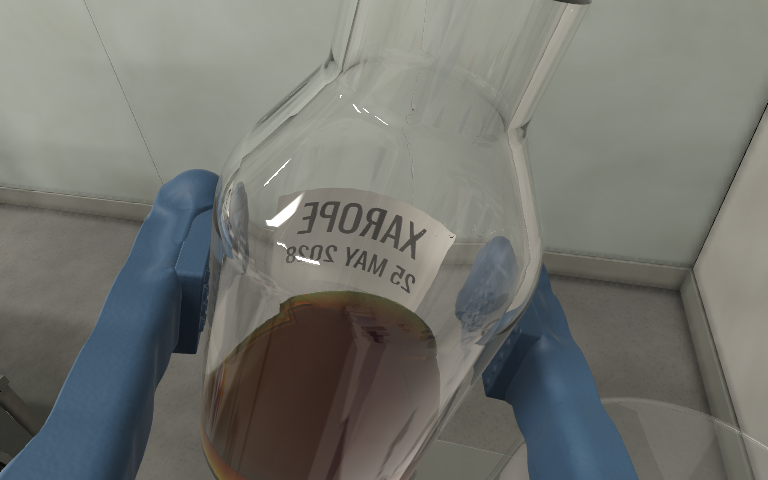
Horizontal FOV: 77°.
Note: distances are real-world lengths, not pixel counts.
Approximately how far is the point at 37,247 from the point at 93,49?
0.925 meters

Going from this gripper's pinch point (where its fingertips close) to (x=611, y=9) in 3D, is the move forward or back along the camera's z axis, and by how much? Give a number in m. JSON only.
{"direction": "forward", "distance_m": 1.022}

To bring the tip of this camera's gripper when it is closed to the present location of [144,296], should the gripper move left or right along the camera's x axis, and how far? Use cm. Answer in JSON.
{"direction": "left", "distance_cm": 3.5}

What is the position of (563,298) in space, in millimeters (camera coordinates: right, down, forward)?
(599, 195, 1615)

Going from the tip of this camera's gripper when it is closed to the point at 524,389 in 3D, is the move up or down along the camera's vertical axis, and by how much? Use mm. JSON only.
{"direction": "down", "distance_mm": 29}

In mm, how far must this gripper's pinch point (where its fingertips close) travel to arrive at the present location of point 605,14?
1287

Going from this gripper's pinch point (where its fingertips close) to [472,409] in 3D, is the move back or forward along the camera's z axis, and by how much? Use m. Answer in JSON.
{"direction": "forward", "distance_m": 1.193}

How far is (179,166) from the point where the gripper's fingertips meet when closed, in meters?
1.931

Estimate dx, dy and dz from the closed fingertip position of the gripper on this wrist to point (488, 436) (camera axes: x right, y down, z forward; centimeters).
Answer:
(28.1, 51.1, 113.0)

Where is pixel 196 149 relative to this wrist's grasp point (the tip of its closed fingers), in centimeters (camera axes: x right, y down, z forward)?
(-68.9, -33.9, 166.1)

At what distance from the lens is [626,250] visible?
1572 millimetres

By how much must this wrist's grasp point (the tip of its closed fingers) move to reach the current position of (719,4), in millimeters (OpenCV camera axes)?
(766, -536, 959)

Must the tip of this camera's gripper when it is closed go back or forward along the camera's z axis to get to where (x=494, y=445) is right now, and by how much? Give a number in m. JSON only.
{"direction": "forward", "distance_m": 1.111}

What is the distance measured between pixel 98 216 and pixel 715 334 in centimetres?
239.5

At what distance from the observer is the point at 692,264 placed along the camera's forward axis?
1.539m

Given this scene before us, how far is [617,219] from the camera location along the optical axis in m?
1.509

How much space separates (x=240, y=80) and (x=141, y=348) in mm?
1630

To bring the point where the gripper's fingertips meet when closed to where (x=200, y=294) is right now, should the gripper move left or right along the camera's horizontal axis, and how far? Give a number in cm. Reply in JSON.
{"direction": "left", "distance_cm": 2.9}

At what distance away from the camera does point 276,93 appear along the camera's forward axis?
1.553m

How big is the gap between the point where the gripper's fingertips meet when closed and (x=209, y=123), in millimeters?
1731
